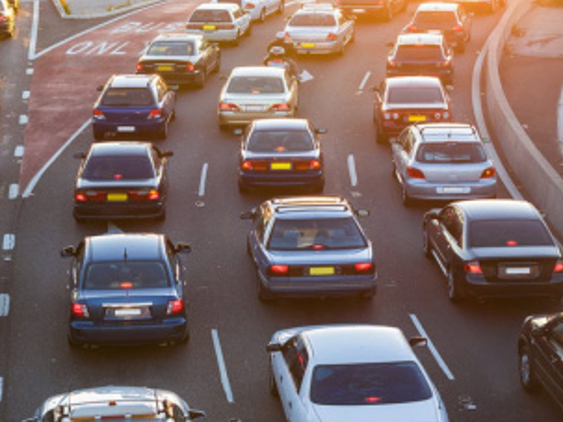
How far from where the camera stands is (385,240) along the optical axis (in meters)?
24.0

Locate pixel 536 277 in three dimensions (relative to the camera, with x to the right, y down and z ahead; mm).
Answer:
(3847, 1015, 19876)

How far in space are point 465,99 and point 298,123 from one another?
10151 mm

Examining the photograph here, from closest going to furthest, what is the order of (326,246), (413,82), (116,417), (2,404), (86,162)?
(116,417)
(2,404)
(326,246)
(86,162)
(413,82)

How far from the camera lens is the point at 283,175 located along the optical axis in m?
25.8

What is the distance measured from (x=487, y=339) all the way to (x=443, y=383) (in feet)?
6.78

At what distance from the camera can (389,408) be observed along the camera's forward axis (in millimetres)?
13886

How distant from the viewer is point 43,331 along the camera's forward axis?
64.0ft

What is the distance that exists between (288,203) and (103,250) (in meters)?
3.58

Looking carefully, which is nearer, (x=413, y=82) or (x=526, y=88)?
(x=413, y=82)

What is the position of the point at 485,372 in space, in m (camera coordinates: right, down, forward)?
(2.80, 2.23, 17.99)

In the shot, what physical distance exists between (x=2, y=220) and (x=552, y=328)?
12626mm

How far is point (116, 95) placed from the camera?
30284 mm

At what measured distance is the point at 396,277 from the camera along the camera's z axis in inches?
868

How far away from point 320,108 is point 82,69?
8.93m

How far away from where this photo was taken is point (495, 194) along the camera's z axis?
83.4ft

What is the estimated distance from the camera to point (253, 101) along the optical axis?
31.1 metres

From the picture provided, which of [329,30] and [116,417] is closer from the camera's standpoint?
[116,417]

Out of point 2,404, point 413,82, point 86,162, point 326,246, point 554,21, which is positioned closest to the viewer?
point 2,404

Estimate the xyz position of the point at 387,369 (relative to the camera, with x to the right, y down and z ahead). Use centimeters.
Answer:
(116, 174, 1434)

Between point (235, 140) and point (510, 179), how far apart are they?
682cm

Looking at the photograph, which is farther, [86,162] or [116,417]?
[86,162]

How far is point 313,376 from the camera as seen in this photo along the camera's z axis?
14343 mm
